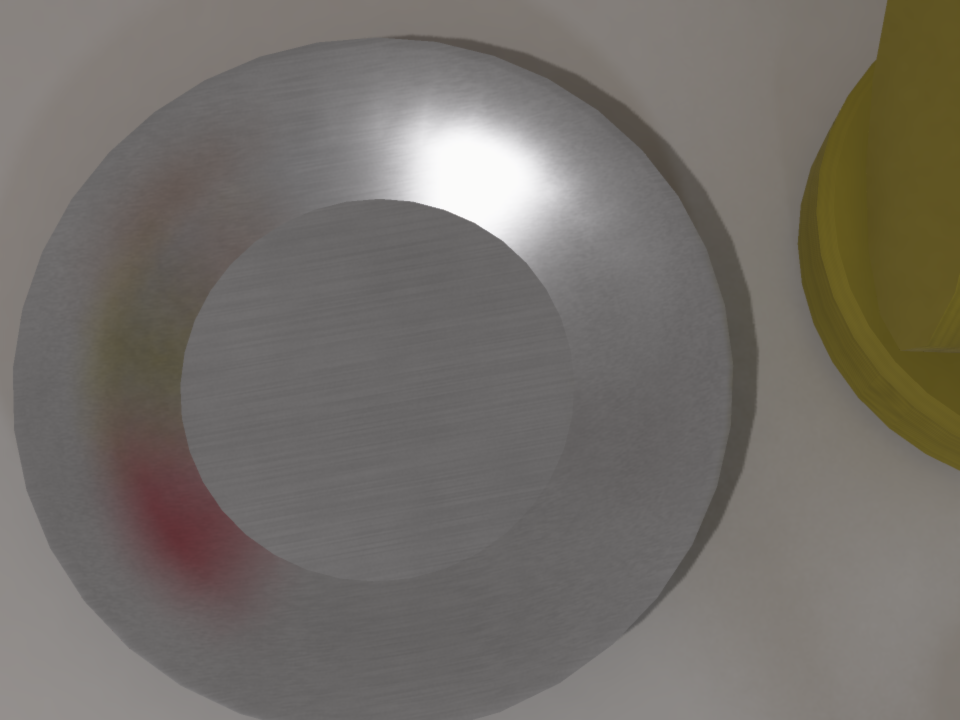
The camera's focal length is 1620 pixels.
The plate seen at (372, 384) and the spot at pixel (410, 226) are 49 millimeters apart.
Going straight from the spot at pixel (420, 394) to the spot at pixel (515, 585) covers 62 millimeters.
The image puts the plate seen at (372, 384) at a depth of 470 millimeters.
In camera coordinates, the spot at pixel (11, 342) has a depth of 477 millimeters.
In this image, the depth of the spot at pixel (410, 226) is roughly 482 millimeters.
